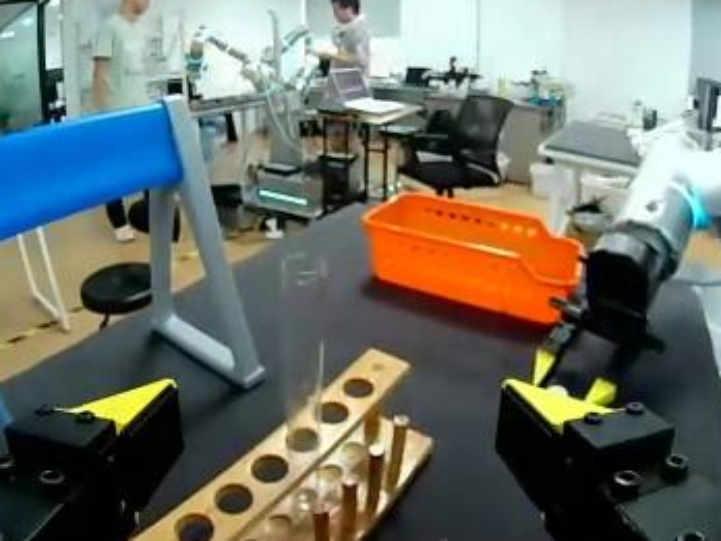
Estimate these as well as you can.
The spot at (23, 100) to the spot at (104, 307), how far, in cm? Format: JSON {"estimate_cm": 499.6}
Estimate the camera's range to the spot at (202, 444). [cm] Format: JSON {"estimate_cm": 34.9}
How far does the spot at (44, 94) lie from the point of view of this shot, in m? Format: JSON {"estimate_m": 4.264}
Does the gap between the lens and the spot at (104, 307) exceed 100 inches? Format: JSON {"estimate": false}
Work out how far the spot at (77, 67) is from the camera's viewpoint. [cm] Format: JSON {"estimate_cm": 361.1}
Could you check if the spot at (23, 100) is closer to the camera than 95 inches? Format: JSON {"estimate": false}
